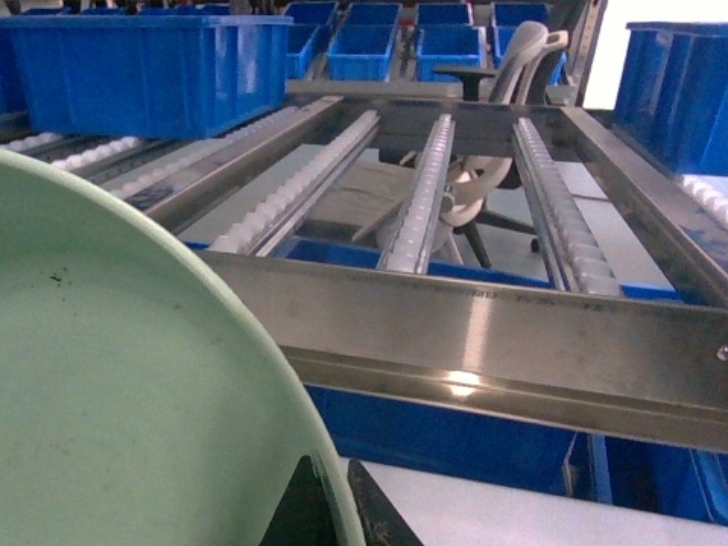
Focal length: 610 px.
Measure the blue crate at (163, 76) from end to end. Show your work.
True span ≈ 46.3 cm
Edge pixels: (23, 76), (284, 76)
Apparent span = 284 - 23 = 261 px
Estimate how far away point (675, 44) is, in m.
0.799
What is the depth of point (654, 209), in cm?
60.6
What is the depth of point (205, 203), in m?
0.683
